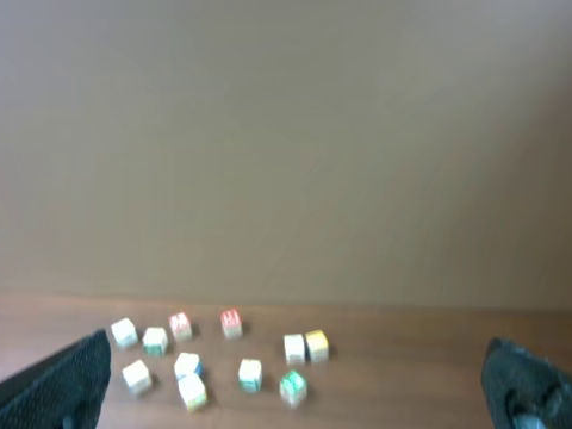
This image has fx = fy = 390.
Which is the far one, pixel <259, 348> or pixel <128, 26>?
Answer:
pixel <259, 348>
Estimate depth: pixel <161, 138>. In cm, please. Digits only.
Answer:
60.8
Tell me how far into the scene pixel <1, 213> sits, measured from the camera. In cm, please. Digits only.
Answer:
71.4
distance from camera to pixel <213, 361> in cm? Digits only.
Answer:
64.1
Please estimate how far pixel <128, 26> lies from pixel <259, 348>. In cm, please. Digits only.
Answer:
52.9
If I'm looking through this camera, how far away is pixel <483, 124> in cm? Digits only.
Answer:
55.1
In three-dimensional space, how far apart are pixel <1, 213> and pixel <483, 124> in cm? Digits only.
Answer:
83.2
